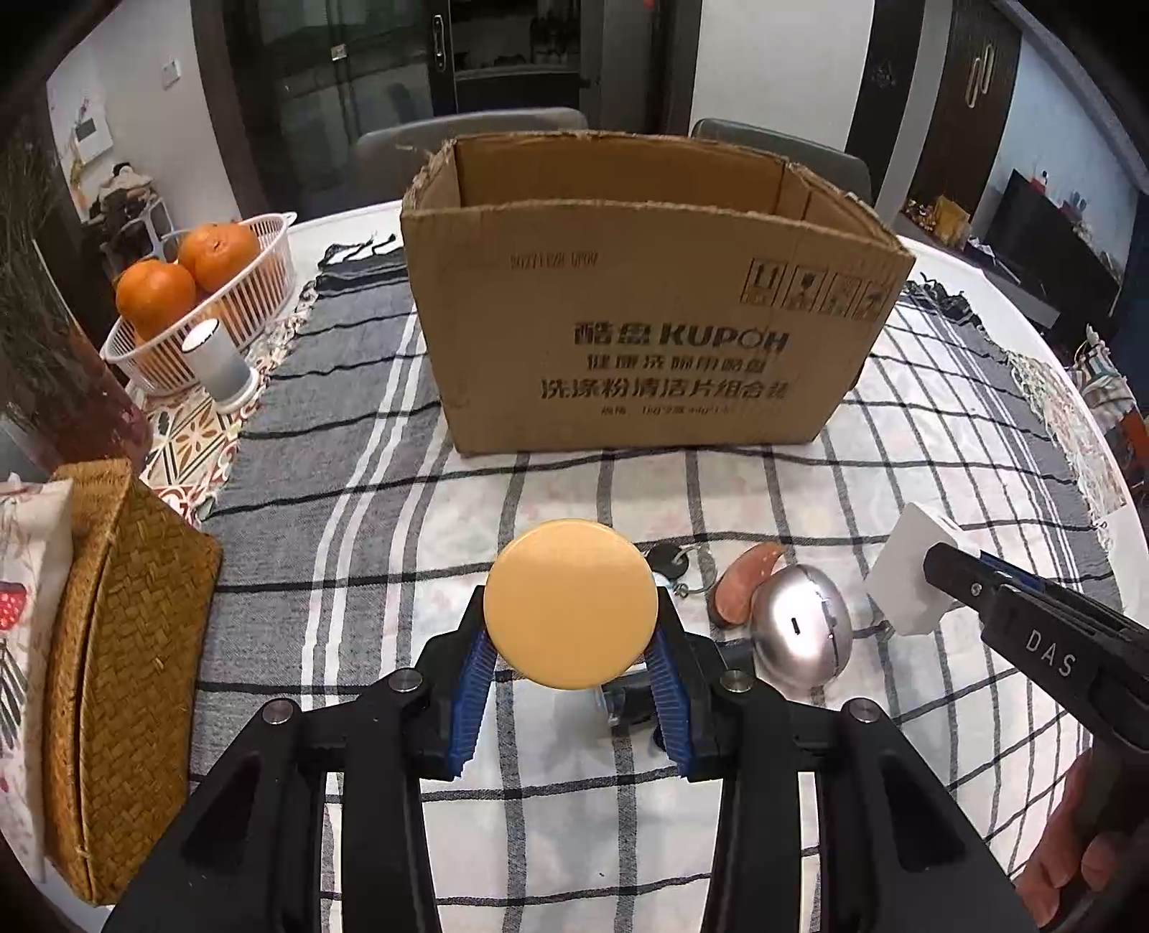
Grasp planning: width of the round yellow lid? [mm] Leave out the unit. 38
distance from camera to the cardboard box? [mm] Leave out the unit. 161
What distance separates the round yellow lid from the camera? [mm] Leave out the unit. 94
